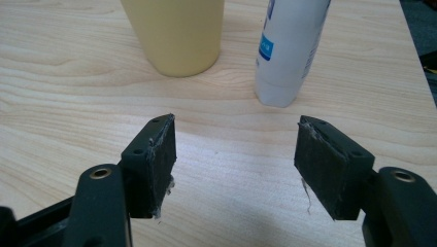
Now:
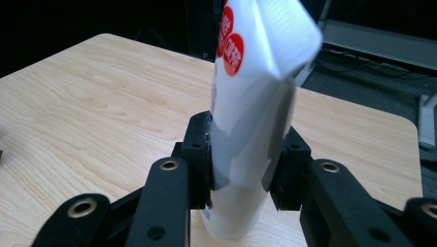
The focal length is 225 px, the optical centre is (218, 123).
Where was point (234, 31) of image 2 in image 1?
moved
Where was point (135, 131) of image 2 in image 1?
[55, 12]
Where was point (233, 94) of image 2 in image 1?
moved
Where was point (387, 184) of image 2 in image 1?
[367, 13]
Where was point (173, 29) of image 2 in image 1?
out of view
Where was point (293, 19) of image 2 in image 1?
moved
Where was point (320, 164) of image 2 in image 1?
on the gripper
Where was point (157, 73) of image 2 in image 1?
out of view
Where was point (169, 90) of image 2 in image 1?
out of view
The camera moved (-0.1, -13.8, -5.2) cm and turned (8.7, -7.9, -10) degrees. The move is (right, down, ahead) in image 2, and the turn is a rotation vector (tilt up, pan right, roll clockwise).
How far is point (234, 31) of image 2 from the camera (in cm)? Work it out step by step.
Match in image 1: it moved, so can't triangulate
Depth ~ 5.9 cm
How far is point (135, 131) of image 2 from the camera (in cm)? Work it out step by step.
Match in image 1: (55, 12)
Lens distortion: small
With the camera's turn undone = (55, 12) rotated by (-8.7, 7.9, 10) degrees = (122, 38)
Shift in y = 38 - 131 = -93 px
Pixels from centre = 38 - 123 = -85 px
Depth = (focal length * move down - pixels from centre * move ahead) / shift = (225 * (-13.8) - (-85) * (-5.2)) / (-93) = (-3105 - 442) / (-93) = -3547 / (-93) = 38.1 cm
